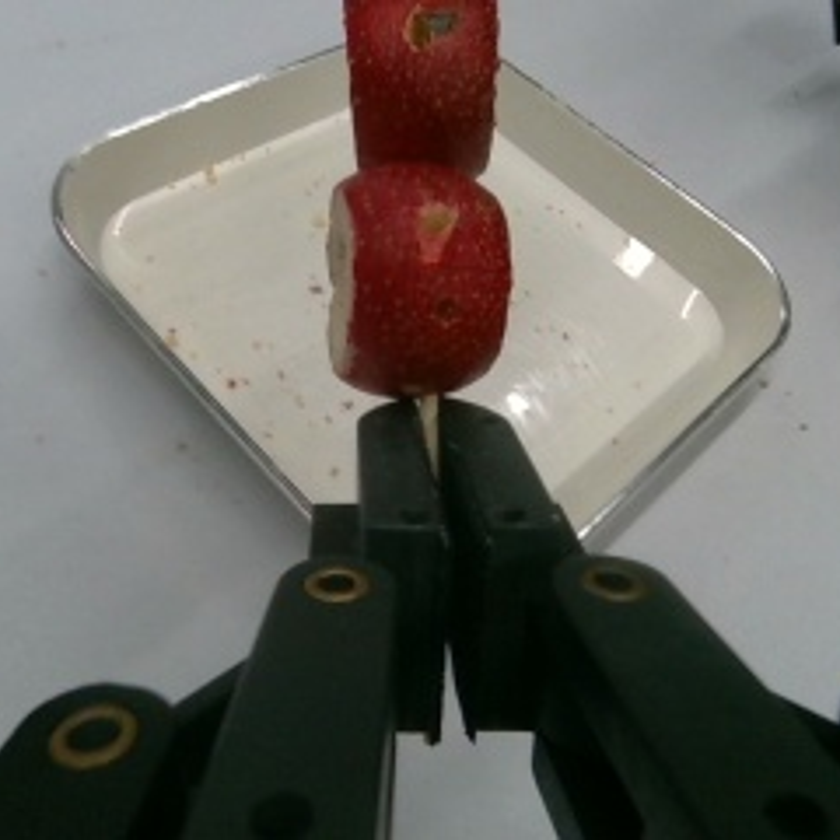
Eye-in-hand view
Does the strawberry at pixel <414, 243> fit in 10 mm of space side to side? True or false? false
If you stretched a string from the strawberry at pixel <414, 243> straight to the tray at pixel <649, 323>, how long would it be? In mm, please. No need to be exact. 145 mm
Which is farther out, the strawberry at pixel <414, 243> or the tray? the tray
